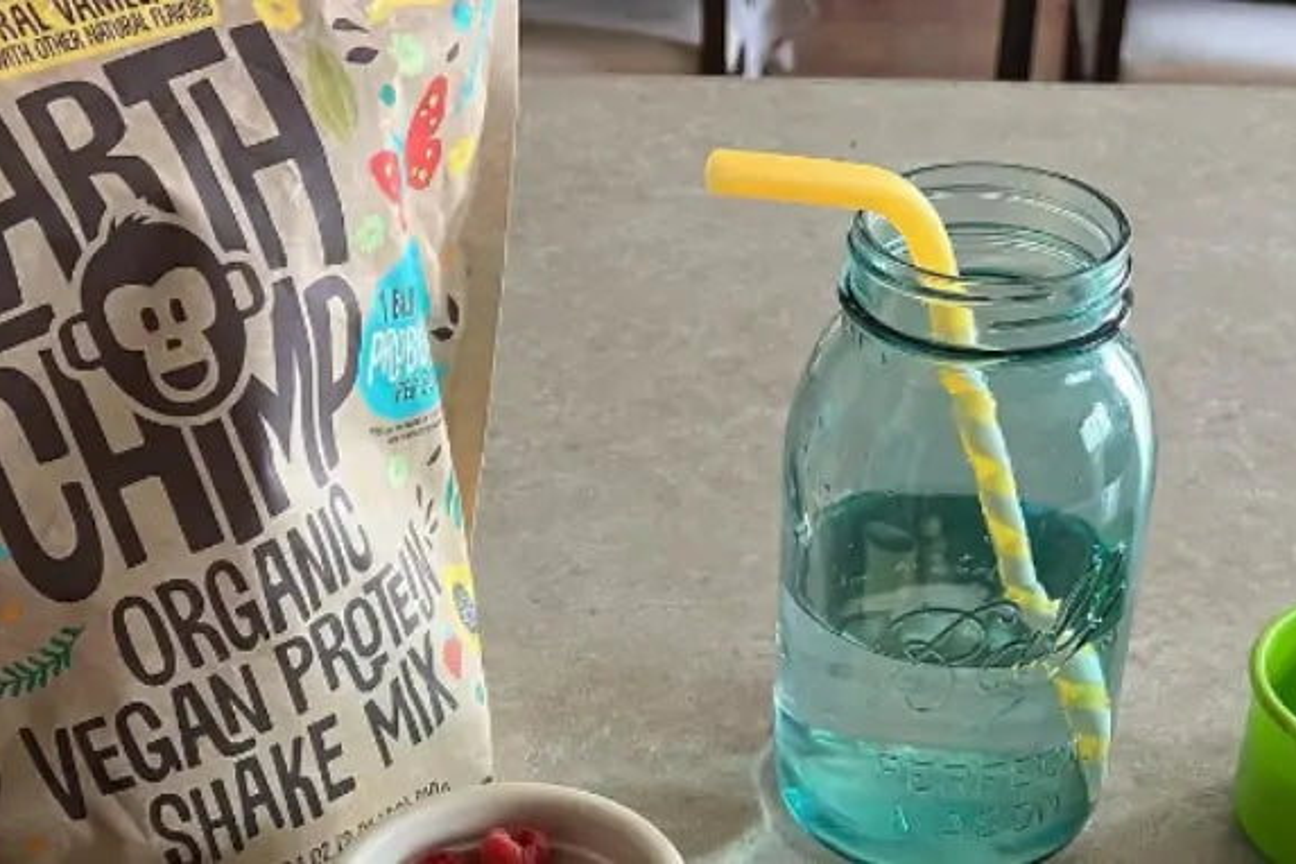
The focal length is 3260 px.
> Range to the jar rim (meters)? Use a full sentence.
Seen from the camera, the jar rim lies at a depth of 0.859 m.
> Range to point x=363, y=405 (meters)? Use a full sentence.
Seen from the camera, point x=363, y=405 lies at a depth of 0.882 m.
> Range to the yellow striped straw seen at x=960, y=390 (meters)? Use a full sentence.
Seen from the camera, the yellow striped straw seen at x=960, y=390 lies at a depth of 0.877 m.
